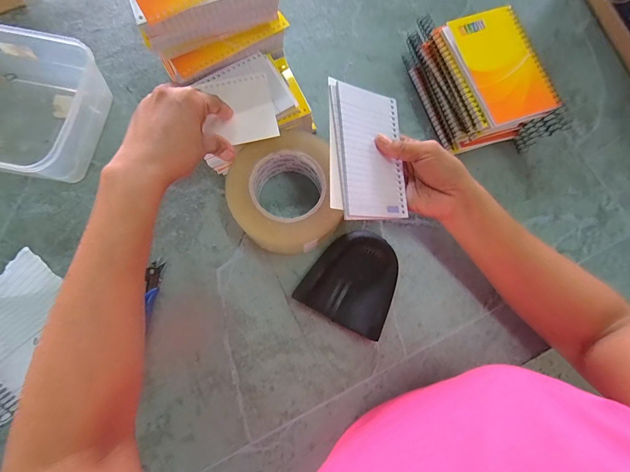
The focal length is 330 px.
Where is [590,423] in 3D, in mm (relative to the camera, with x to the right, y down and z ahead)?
(160, 109, 192)

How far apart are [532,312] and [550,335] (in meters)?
0.03

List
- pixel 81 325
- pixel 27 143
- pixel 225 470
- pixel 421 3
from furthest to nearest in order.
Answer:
pixel 421 3 → pixel 27 143 → pixel 225 470 → pixel 81 325

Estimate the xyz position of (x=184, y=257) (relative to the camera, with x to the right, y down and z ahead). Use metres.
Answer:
(-0.151, 0.025, 0.383)

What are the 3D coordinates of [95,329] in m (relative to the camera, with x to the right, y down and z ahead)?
(-0.139, 0.059, 0.210)

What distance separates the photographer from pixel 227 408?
0.35 metres

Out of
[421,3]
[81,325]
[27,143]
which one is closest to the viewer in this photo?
[81,325]

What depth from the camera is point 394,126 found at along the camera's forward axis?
35.2cm

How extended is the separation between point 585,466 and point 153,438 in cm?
36.2

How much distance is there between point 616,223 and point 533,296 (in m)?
0.19

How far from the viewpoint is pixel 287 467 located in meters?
0.34

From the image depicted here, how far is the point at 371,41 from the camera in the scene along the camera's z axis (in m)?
0.45

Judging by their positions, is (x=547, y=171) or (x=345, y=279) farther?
(x=547, y=171)

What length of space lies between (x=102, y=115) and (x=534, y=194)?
21.78 inches

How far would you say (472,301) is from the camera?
1.247 feet

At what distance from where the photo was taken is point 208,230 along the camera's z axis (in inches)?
15.45

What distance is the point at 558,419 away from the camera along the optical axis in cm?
19.9

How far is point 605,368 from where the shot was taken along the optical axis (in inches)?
11.87

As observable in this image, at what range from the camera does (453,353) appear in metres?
0.37

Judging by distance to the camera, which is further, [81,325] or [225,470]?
[225,470]

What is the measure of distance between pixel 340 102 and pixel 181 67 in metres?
0.17

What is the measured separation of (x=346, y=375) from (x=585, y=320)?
23.5 centimetres

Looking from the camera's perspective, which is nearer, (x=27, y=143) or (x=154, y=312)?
(x=154, y=312)
